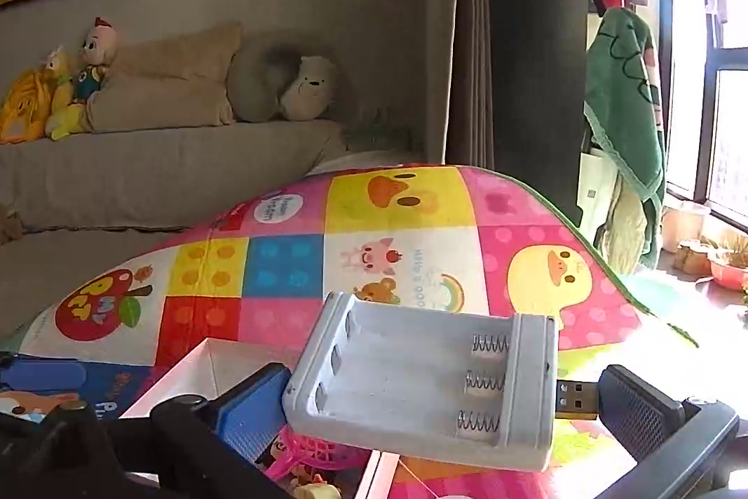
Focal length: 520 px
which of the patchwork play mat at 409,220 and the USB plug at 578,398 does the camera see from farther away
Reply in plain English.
Comparing the USB plug at 578,398 and the patchwork play mat at 409,220, the more distant object is the patchwork play mat.
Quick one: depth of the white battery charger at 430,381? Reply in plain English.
The white battery charger at 430,381 is at a depth of 129 mm.
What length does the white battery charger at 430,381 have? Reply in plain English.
The true length of the white battery charger at 430,381, not its pixel size, is 65 mm.
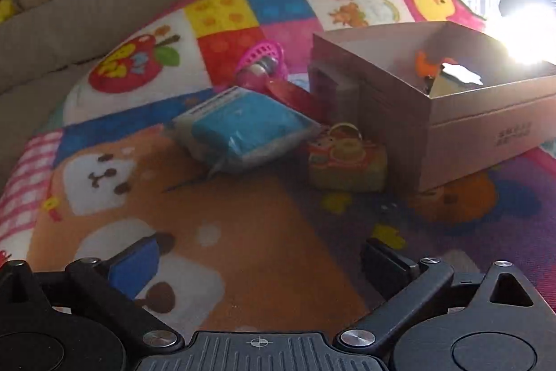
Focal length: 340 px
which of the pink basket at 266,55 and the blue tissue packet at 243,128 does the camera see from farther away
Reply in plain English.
Comparing the blue tissue packet at 243,128 and the pink basket at 266,55, the more distant object is the pink basket.
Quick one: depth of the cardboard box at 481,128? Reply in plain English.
The cardboard box at 481,128 is at a depth of 193 mm.
